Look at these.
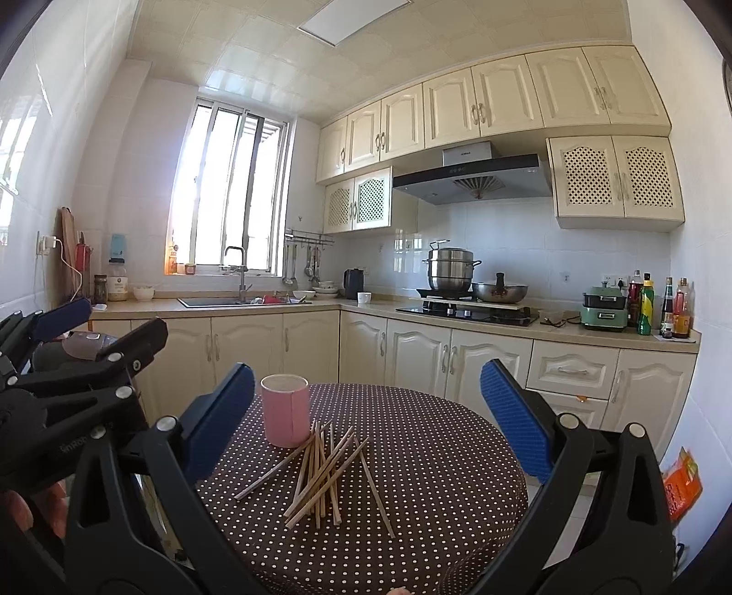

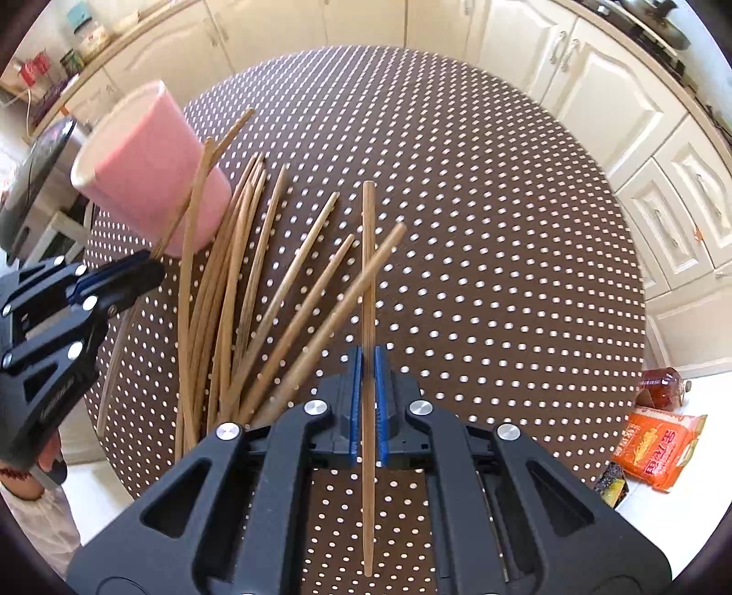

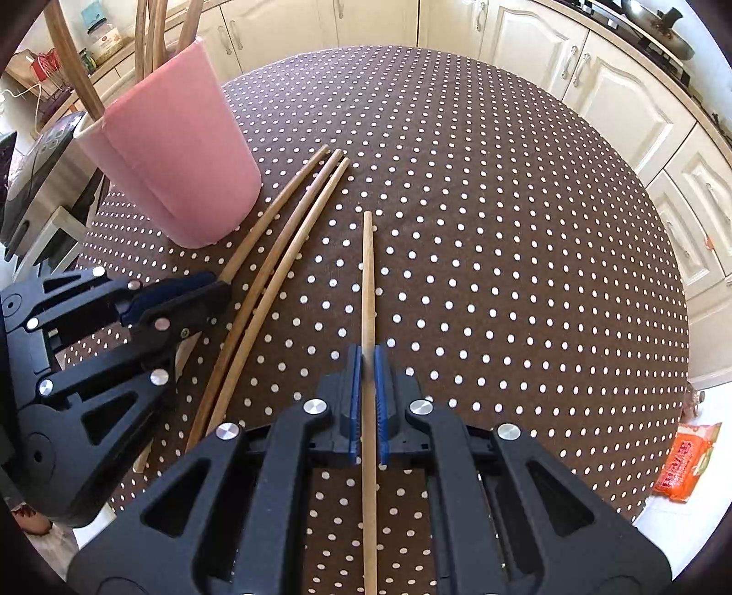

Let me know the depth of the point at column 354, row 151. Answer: 0.6ft
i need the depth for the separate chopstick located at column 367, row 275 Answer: 0.5ft
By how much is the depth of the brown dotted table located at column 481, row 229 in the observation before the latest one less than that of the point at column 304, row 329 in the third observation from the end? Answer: 4.7ft
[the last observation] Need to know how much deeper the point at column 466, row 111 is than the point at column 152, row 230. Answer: 0.1ft
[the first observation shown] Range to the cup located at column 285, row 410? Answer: 1.3ft
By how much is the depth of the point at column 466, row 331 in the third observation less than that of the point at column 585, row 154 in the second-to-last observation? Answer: 0.2ft
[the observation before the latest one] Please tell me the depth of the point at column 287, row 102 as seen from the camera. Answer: 0.7ft
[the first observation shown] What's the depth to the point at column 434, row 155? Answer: 5.1ft
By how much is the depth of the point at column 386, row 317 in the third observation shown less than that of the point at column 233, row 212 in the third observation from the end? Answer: 5.7ft
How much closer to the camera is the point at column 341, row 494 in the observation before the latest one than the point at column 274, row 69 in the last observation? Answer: 0.4ft
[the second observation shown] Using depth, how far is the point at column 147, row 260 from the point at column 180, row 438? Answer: 0.4ft
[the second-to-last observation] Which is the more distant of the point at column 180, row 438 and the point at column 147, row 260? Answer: The point at column 180, row 438
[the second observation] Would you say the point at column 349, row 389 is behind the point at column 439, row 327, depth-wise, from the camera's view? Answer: No
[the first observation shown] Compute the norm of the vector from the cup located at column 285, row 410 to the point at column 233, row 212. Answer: 6.1ft
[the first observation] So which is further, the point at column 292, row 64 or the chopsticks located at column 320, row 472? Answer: The point at column 292, row 64
